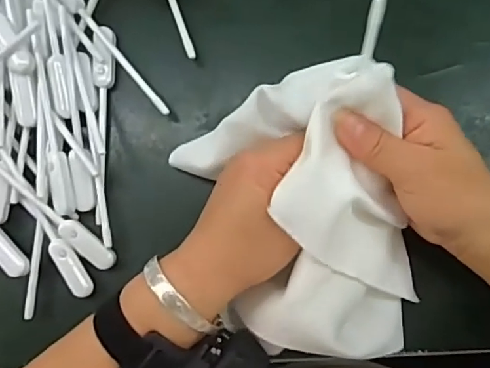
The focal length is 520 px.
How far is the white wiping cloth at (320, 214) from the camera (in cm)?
31.5
